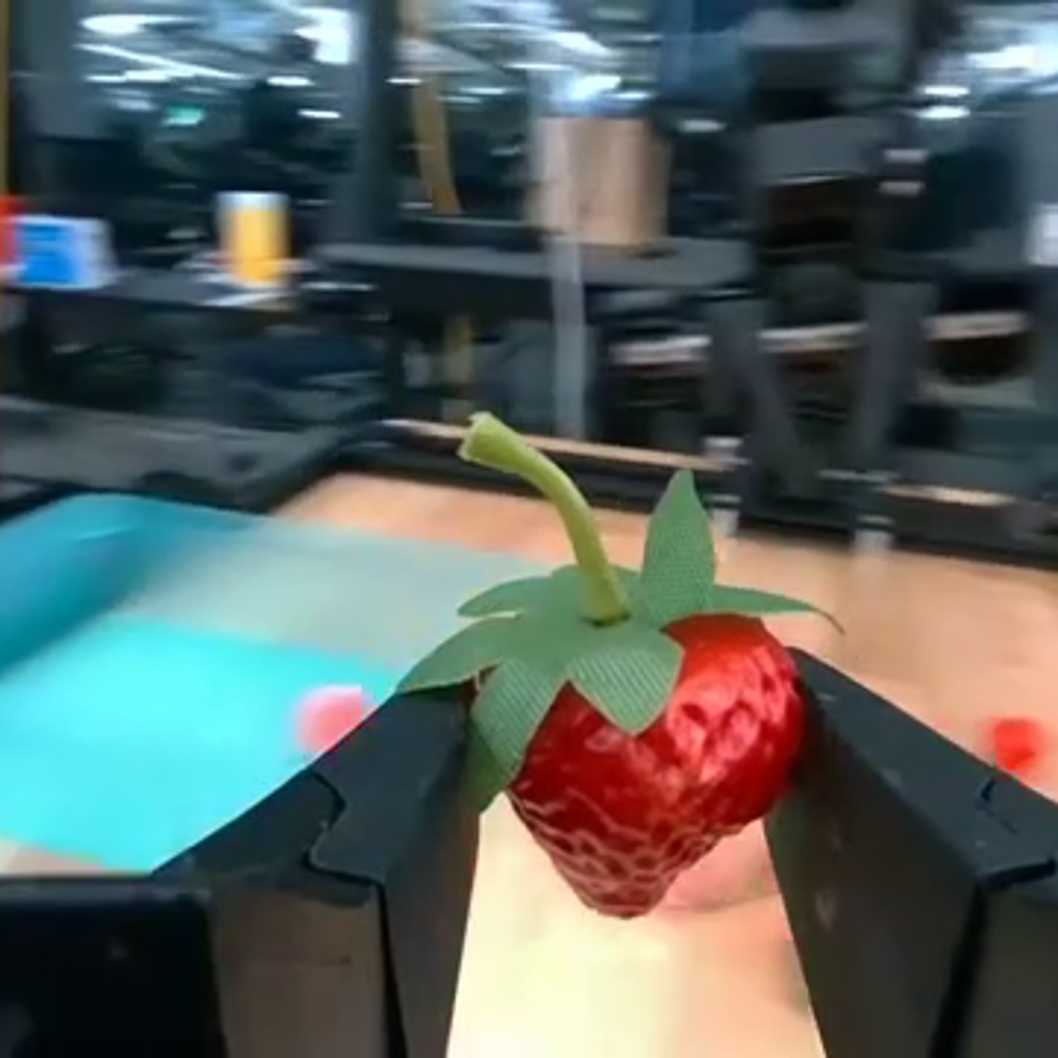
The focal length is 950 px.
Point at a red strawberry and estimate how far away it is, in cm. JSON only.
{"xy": [639, 709], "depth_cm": 8.5}
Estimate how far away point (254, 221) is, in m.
2.160
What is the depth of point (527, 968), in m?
0.299
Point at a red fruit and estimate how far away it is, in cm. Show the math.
Position in the image: (627, 797)
Edges: (547, 849), (783, 650)
Size in pixels = √((783 − 547)² + (849 − 650)²) = 309 px
Physical size ≈ 3.0 cm
Distance from the camera = focal length × physical size ÷ size in pixels = 950 × 3.0 ÷ 309 = 9.2 cm
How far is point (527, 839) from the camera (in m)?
0.360
